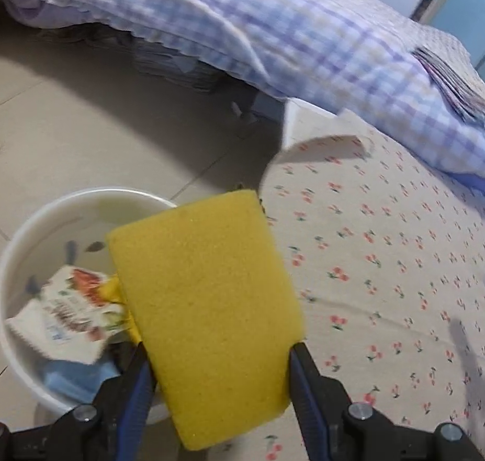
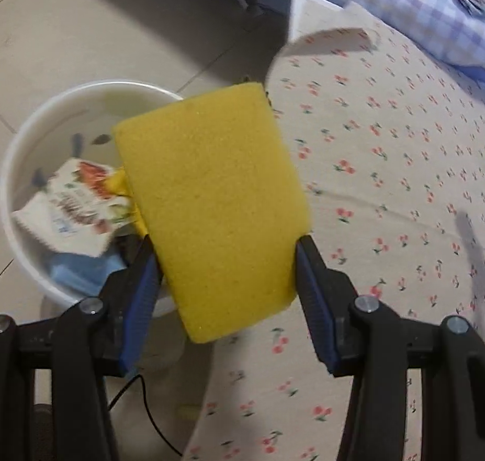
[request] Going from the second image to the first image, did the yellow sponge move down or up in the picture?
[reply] Down
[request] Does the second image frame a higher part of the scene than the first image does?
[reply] No
